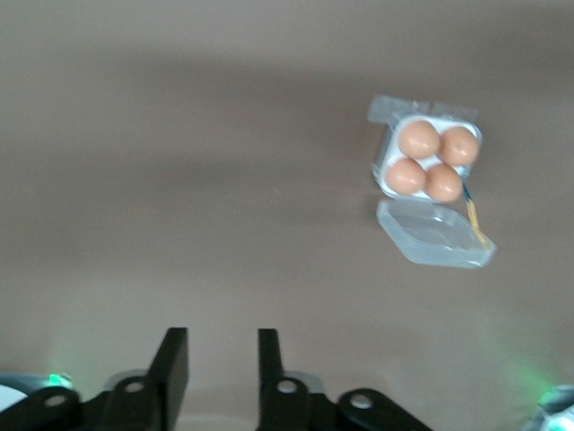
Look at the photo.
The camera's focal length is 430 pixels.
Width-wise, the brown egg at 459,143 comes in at 3.9 cm.
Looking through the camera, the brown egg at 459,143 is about 45.8 cm away.
